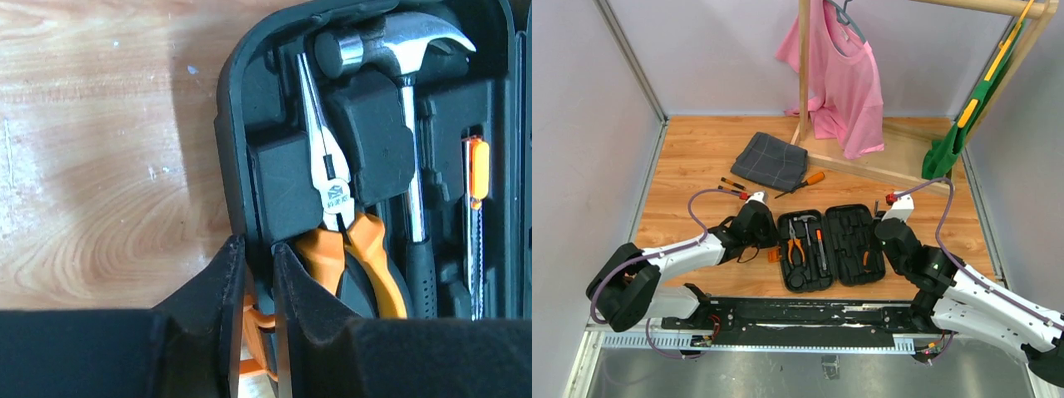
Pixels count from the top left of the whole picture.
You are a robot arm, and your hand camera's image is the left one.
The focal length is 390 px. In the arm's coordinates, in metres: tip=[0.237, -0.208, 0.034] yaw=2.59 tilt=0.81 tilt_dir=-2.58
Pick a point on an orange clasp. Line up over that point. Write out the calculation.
Orange clasp: at (255, 327)
Going straight down, the gripper lands at: (234, 233)
Gap right in the image ≈ -0.003 m
Gap up in the image ≈ -0.029 m
Image right, in the arm's axes = (cos(yaw), sin(yaw)) = (cos(2.59), sin(2.59)) = (-0.852, 0.524)
Image up, in the arm's axes = (-sin(yaw), cos(yaw)) = (-0.524, -0.852)
Move = gap right · image right + gap up · image up = -0.003 · (-0.852, 0.524) + (-0.029) · (-0.524, -0.852) = (0.018, 0.023) m
New position = tip + move = (0.237, -0.208) + (0.018, 0.023) = (0.255, -0.185) m
Length of the move = √(0.018² + 0.023²) = 0.029 m
Lined up already (within 0.02 m)? 0.029 ≥ 0.02, so no
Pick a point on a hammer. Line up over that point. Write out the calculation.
Hammer: at (406, 48)
Going straight down, the gripper lands at: (234, 233)
Gap right in the image ≈ 0.063 m
Gap up in the image ≈ 0.080 m
Image right, in the arm's axes = (cos(yaw), sin(yaw)) = (cos(2.59), sin(2.59)) = (-0.852, 0.524)
Image up, in the arm's axes = (-sin(yaw), cos(yaw)) = (-0.524, -0.852)
Move = gap right · image right + gap up · image up = 0.063 · (-0.852, 0.524) + 0.080 · (-0.524, -0.852) = (-0.096, -0.035) m
New position = tip + move = (0.237, -0.208) + (-0.096, -0.035) = (0.141, -0.243) m
Length of the move = √((-0.096)² + (-0.035)²) = 0.102 m
Lined up already (within 0.02 m)? 0.102 ≥ 0.02, so no
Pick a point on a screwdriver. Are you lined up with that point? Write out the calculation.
Screwdriver: at (477, 173)
Going straight down, the gripper lands at: (234, 233)
Gap right in the image ≈ 0.112 m
Gap up in the image ≈ 0.028 m
Image right, in the arm's axes = (cos(yaw), sin(yaw)) = (cos(2.59), sin(2.59)) = (-0.852, 0.524)
Image up, in the arm's axes = (-sin(yaw), cos(yaw)) = (-0.524, -0.852)
Move = gap right · image right + gap up · image up = 0.112 · (-0.852, 0.524) + 0.028 · (-0.524, -0.852) = (-0.110, 0.035) m
New position = tip + move = (0.237, -0.208) + (-0.110, 0.035) = (0.127, -0.173) m
Length of the move = √((-0.110)² + 0.035²) = 0.115 m
Lined up (within 0.02 m)? 0.115 ≥ 0.02, so no
